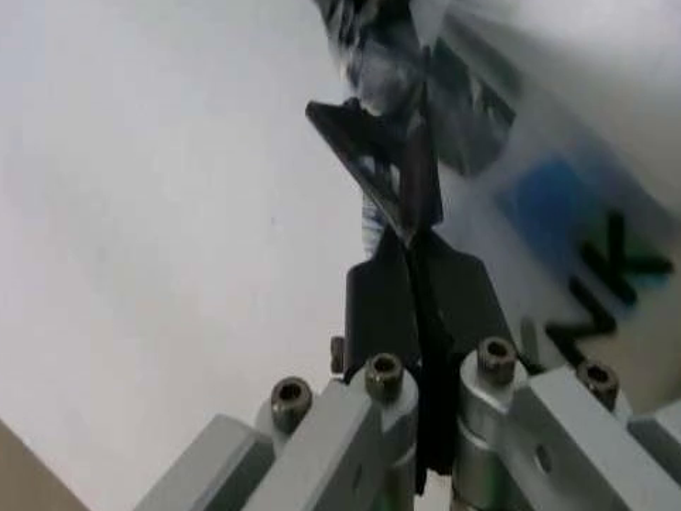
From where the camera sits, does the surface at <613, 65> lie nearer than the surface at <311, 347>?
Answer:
yes
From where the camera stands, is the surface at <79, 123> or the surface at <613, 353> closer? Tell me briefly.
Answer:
It's the surface at <613, 353>.
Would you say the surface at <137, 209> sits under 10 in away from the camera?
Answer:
no
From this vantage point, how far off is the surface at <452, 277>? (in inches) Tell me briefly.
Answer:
4.5 in.
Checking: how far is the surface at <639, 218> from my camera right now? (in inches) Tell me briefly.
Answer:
Approximately 6.8 in.
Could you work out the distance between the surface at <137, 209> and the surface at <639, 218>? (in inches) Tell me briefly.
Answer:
About 11.7 in apart.
